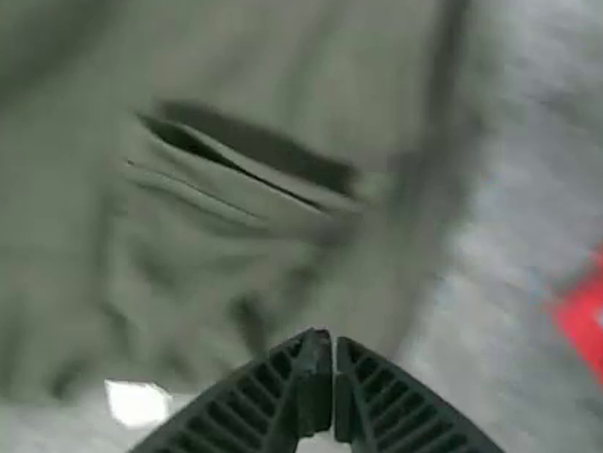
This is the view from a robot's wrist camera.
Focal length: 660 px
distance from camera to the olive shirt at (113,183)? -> 22.7cm
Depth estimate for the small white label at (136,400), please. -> 24.1cm
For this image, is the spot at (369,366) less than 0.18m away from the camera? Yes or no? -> Yes
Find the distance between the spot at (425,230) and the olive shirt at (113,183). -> 10.5cm
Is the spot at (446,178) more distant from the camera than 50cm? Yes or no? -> No
